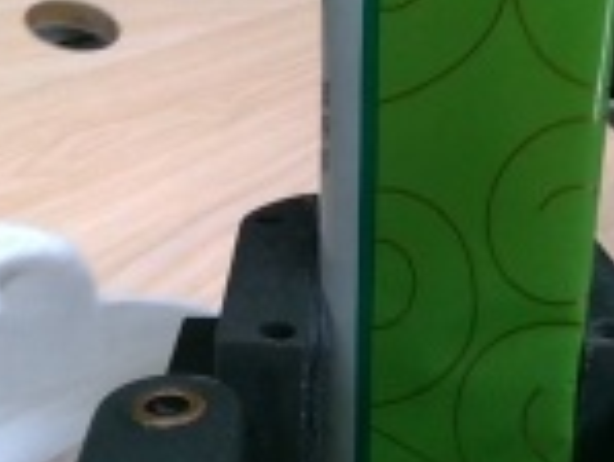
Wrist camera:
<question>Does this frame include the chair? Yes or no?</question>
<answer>No</answer>
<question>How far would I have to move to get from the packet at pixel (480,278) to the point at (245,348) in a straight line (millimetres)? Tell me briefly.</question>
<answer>Straight line: 22 mm.</answer>
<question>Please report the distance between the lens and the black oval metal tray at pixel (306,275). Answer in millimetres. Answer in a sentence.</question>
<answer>I can't find the black oval metal tray in this picture.</answer>
